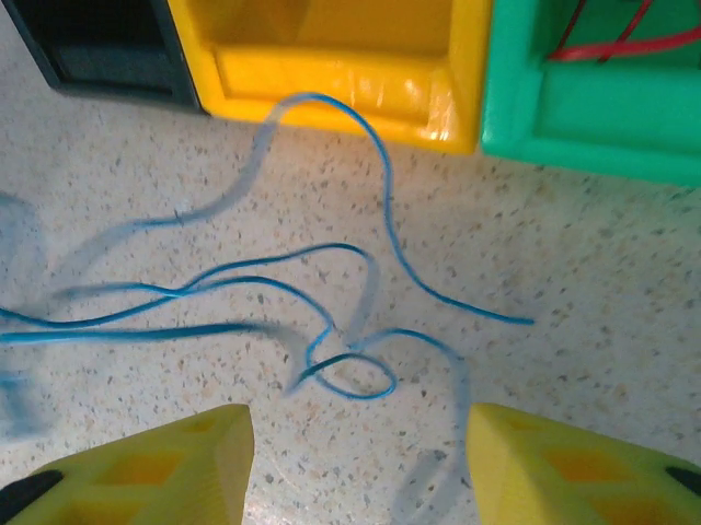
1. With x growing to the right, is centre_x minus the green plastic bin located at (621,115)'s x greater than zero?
No
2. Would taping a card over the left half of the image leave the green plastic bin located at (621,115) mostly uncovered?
Yes
